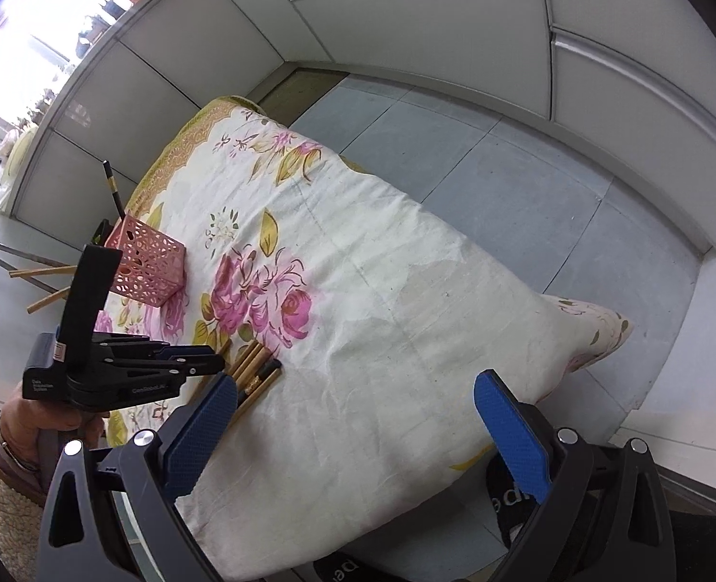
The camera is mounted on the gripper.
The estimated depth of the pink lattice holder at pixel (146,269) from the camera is 27.0 centimeters.
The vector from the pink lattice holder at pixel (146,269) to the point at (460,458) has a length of 34.5 centimeters.
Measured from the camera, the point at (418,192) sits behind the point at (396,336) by 40.5 centimeters.
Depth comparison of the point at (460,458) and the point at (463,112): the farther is the point at (463,112).
